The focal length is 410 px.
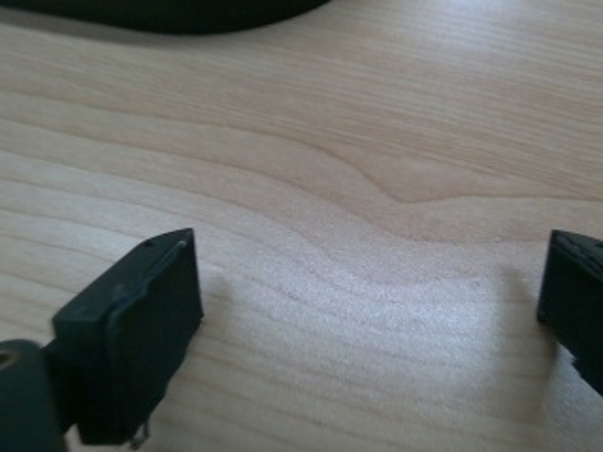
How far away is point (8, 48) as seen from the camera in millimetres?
150

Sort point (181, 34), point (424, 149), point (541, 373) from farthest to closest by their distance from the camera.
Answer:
point (181, 34) > point (424, 149) > point (541, 373)

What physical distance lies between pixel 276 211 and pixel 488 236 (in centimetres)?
5.8

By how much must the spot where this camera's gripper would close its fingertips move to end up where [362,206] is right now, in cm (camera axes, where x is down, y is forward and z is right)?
(-1.2, 0.2, 0.0)

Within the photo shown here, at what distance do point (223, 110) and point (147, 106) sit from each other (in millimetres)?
25

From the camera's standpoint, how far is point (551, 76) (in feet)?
0.416

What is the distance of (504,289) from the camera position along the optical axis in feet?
0.331

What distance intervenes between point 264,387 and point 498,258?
2.65 inches

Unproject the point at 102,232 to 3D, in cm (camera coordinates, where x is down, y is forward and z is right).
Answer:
(0.2, 11.7, -5.4)

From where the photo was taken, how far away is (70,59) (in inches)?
5.74

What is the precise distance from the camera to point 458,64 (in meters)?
0.132

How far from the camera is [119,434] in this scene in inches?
2.50

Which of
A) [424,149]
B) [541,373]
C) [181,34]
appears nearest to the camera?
[541,373]

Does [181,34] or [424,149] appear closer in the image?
[424,149]

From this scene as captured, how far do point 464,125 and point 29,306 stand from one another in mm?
131

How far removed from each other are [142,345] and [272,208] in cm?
5.7

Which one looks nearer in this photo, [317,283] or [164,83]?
[317,283]

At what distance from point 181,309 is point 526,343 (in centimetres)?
8.0

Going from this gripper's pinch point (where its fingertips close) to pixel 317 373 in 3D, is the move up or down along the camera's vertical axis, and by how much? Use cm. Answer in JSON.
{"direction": "down", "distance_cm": 2.9}

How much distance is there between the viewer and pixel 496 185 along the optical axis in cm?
11.3

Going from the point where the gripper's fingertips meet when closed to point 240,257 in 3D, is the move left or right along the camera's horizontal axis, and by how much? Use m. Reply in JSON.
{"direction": "left", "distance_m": 0.034}

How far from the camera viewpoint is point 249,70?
0.137 m

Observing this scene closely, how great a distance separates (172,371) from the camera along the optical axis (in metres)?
0.077

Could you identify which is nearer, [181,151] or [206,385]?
[206,385]

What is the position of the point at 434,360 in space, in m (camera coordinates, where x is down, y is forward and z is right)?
(0.032, 0.095, 0.032)

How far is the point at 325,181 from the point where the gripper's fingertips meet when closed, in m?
0.023

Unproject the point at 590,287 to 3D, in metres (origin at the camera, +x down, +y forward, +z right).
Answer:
(0.011, 0.068, 0.051)
